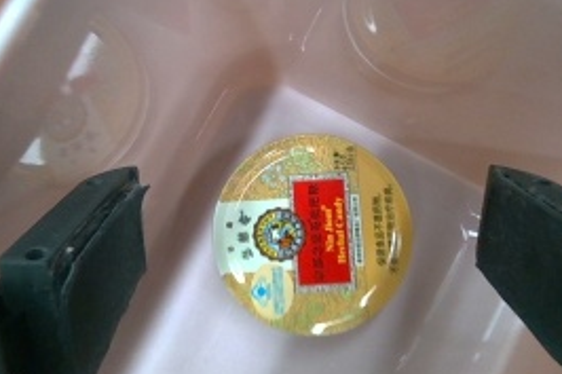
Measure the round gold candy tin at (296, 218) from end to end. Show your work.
Actual size ≈ 7.0 cm
Edge pixels: (242, 164), (383, 305)
Size in pixels = sqrt((383 - 242)^2 + (305 - 164)^2) = 199 px
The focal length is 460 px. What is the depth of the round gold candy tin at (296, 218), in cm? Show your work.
Distance from the camera = focal length * actual size / size in pixels = 460 * 7.0 / 199 = 16.2 cm
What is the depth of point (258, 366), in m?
0.182
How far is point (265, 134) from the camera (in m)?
0.188
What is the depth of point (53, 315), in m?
0.063
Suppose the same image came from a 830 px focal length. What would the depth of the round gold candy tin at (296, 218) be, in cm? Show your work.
Distance from the camera = focal length * actual size / size in pixels = 830 * 7.0 / 199 = 29.2 cm
